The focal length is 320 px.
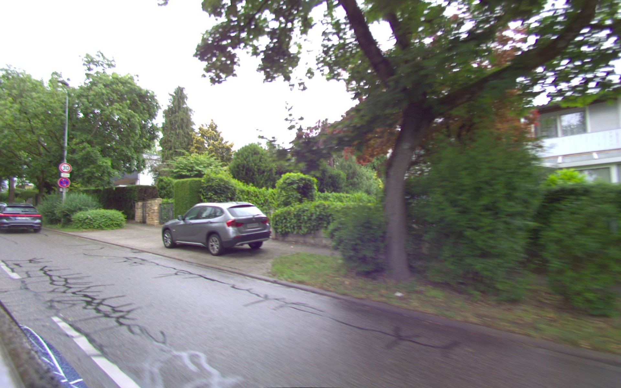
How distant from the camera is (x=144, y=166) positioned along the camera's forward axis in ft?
79.3

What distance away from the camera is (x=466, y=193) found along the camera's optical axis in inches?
192

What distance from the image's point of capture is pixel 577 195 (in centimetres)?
481

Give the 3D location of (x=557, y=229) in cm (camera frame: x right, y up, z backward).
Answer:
(374, -52, -478)

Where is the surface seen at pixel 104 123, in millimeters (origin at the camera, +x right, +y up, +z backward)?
(-14822, 5010, -23806)

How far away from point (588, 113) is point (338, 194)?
14.9 metres

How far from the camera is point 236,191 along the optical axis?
17.5 metres

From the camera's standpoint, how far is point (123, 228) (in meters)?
18.7

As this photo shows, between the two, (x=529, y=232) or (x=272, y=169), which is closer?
(x=529, y=232)

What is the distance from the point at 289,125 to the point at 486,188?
391cm

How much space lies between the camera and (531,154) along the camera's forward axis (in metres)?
4.90

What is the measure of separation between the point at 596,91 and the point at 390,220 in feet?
15.9

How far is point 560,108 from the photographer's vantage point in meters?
15.0

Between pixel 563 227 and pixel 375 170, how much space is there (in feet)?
17.8

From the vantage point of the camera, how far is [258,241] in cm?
974

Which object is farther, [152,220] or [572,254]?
[152,220]

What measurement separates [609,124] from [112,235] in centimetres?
2305

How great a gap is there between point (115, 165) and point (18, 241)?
9973 mm

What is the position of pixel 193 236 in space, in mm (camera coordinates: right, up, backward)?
(-3552, -1327, -10184)

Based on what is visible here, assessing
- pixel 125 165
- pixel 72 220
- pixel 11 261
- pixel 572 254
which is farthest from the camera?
pixel 125 165

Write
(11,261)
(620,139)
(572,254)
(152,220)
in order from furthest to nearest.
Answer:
(152,220) → (620,139) → (11,261) → (572,254)

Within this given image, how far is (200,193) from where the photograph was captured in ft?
54.8

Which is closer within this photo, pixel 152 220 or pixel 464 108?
pixel 464 108
